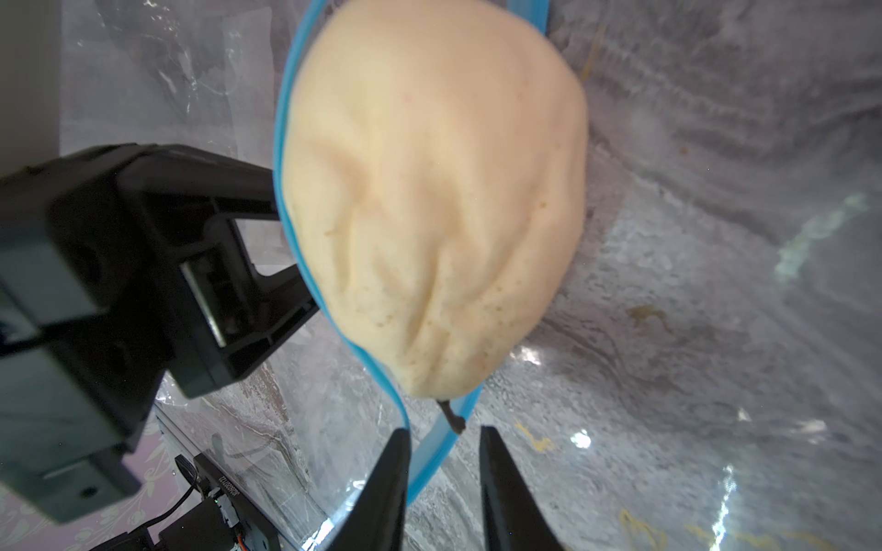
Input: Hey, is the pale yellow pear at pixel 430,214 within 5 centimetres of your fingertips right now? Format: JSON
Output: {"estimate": false}
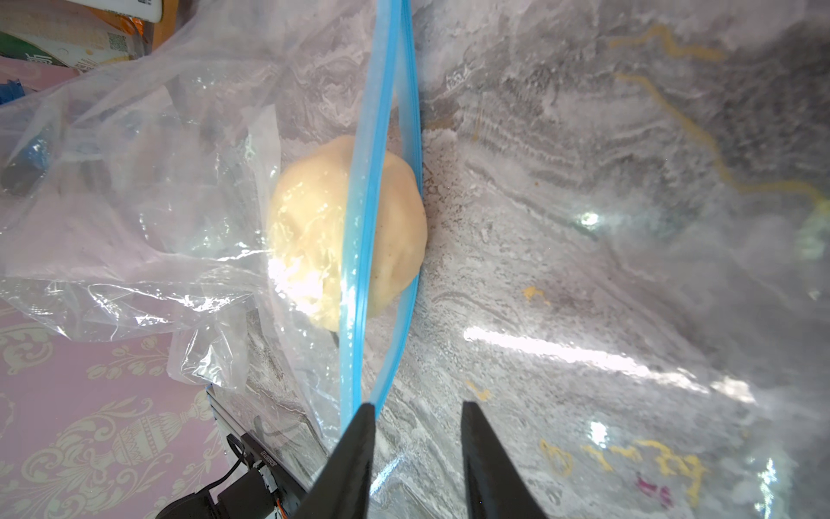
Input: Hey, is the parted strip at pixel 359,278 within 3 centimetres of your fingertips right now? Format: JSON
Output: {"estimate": false}
